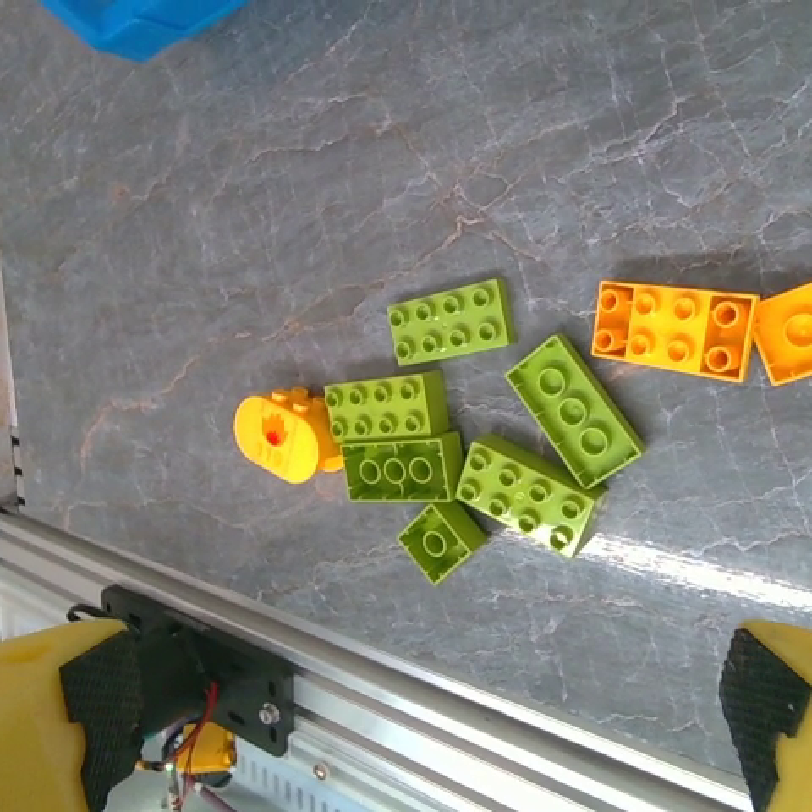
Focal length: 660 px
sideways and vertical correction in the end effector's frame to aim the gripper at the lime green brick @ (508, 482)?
Right 37 mm, then down 95 mm
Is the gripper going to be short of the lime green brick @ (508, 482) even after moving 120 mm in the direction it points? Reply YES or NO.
YES
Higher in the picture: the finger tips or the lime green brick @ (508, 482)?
The lime green brick @ (508, 482)
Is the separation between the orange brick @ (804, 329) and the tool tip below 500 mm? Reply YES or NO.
YES
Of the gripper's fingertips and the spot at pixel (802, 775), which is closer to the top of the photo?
The gripper's fingertips
